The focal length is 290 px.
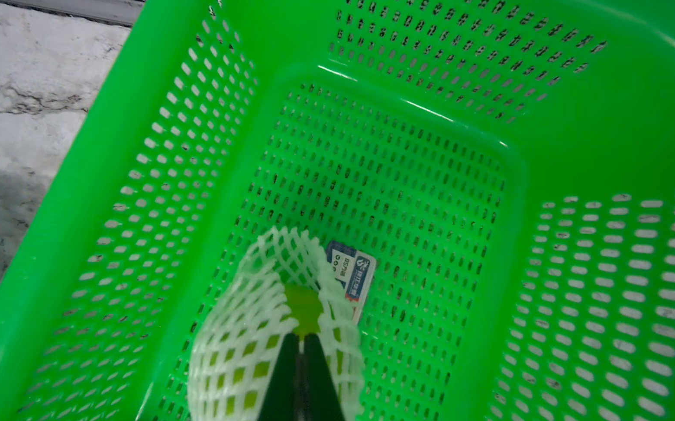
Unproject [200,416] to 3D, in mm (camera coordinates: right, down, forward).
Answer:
(-55, 76, 114)

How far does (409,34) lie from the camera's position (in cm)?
16.1

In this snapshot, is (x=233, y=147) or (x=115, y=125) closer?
(x=115, y=125)

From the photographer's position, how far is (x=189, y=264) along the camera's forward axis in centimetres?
17.8

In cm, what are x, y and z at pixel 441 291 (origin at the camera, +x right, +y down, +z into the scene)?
(6.8, 5.0, 20.8)

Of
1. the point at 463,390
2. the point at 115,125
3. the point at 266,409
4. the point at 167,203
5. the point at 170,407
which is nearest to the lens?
the point at 266,409

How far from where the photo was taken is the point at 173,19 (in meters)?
0.105

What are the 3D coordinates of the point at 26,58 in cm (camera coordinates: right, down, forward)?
(-23.0, -10.5, 18.2)

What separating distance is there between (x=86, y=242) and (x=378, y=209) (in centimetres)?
15.9

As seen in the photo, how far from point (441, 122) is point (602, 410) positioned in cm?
15.8

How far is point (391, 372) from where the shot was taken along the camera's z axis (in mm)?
197

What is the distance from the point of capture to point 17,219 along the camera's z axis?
173mm

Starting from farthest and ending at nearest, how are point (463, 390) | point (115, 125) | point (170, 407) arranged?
point (463, 390) > point (170, 407) > point (115, 125)

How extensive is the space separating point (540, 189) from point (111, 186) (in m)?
0.242

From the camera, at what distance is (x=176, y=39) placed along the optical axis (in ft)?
0.356

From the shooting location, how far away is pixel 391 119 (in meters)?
0.207

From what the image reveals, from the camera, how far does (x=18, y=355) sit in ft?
0.301

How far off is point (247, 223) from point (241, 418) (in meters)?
0.111

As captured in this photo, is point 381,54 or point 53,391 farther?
point 381,54

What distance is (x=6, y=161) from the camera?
175 millimetres

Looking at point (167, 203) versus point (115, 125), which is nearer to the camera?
point (115, 125)

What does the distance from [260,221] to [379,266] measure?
83 millimetres

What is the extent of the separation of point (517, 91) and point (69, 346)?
253 mm
